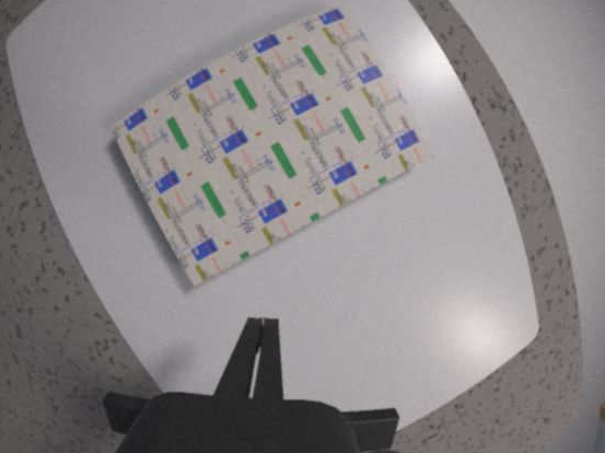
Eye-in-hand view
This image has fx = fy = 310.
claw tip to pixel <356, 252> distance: 0.129 m
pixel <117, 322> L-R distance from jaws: 0.155 m left
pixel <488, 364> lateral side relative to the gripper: right
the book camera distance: 0.230 m
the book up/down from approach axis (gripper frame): 0.110 m up
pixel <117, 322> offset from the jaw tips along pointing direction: 0.100 m
